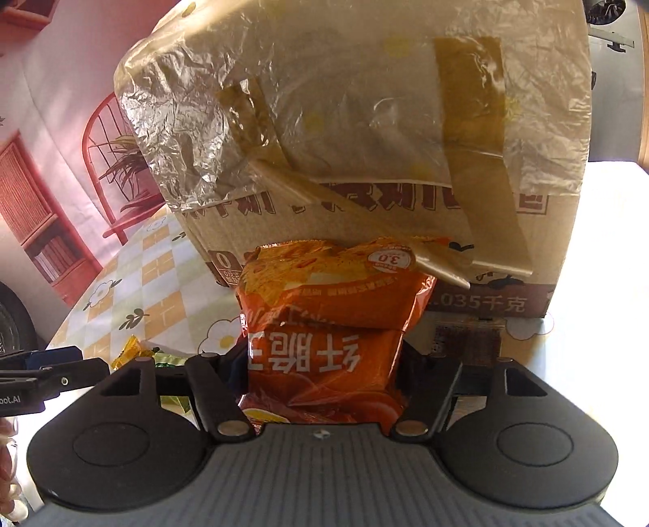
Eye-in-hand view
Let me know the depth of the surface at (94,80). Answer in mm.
The distance from the camera to the surface at (94,80) is 502 mm.
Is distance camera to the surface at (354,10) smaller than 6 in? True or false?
true
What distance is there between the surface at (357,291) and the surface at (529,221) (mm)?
The estimated distance from the surface at (529,221) to the surface at (357,291) is 98 mm.
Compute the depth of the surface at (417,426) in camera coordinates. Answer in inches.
Relative to the camera, the surface at (417,426) sits at a depth of 2.2 in.
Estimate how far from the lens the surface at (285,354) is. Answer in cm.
From the lens, the surface at (285,354) is about 10.3 cm away.
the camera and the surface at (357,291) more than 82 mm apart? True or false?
true
